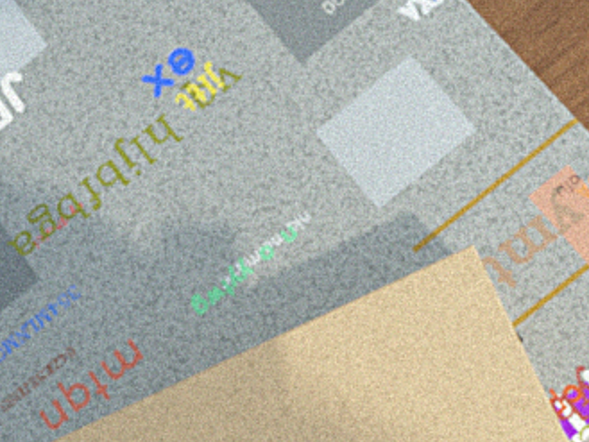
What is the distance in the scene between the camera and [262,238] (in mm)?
399

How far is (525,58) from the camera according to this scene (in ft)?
4.270

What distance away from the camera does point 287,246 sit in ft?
1.298

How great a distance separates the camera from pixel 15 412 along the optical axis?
1.330 ft

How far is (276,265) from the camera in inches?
15.53

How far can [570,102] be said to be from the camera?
127.2 centimetres

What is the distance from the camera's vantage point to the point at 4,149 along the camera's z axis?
43.7 cm
